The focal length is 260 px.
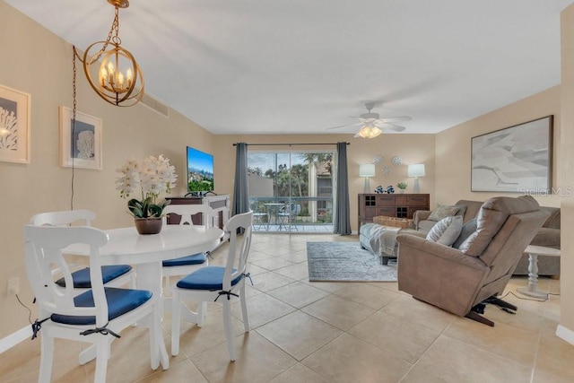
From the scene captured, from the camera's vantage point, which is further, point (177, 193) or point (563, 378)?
point (177, 193)

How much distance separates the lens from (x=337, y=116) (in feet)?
15.4

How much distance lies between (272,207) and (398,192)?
305cm

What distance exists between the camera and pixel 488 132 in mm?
4465

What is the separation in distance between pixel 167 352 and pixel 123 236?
850 millimetres

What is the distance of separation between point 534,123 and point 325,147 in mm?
3634

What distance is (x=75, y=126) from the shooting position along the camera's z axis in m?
2.38

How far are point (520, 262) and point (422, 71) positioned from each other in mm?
2519

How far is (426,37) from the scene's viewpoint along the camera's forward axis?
2250 millimetres

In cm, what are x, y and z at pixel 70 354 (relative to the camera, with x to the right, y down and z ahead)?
(-145, 109, 176)

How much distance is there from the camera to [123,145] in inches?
120

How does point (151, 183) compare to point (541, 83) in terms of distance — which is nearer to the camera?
point (151, 183)

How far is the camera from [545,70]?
2.89 meters

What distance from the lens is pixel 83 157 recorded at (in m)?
2.46

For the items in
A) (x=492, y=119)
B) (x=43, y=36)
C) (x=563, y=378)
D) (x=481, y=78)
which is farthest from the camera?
(x=492, y=119)

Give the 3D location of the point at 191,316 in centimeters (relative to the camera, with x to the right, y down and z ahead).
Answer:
(-76, 99, 209)

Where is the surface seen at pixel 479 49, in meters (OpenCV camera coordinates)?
(1.80, -1.33, 2.46)

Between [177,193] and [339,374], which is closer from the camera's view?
[339,374]

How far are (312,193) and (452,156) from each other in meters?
3.10

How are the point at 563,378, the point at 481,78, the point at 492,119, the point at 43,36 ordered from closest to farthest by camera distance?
the point at 563,378
the point at 43,36
the point at 481,78
the point at 492,119

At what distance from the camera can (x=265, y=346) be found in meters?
1.85

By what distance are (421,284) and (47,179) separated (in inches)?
132

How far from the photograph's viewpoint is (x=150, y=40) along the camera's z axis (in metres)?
2.29
